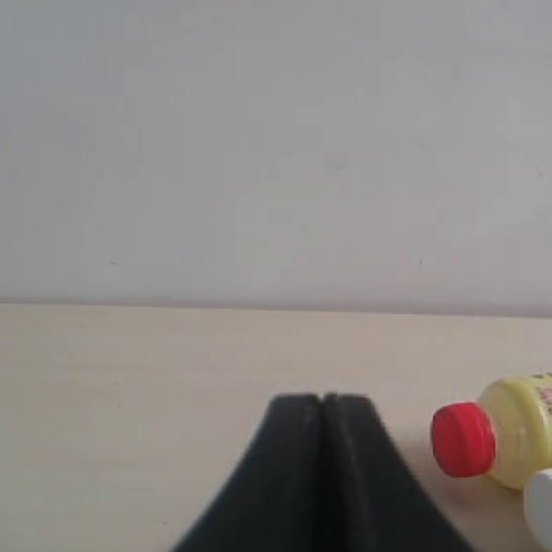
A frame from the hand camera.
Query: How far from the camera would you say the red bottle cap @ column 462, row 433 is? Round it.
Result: 19 in
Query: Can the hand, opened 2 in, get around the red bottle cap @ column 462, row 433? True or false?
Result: true
